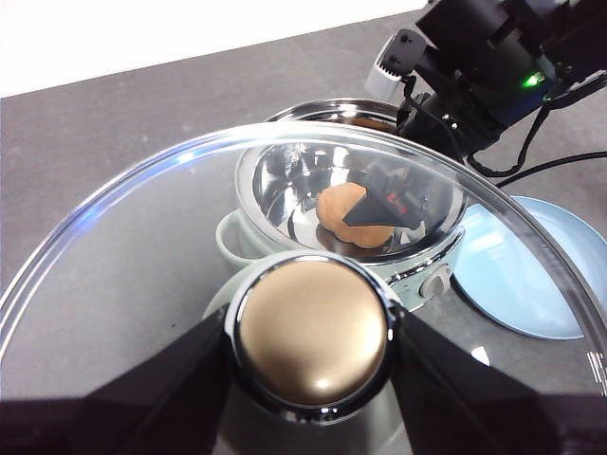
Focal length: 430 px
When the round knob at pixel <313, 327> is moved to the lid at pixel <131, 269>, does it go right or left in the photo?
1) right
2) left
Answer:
2
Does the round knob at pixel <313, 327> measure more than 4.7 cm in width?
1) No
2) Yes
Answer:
1
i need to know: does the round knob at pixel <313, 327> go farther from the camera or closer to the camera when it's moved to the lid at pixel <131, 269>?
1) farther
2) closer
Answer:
1
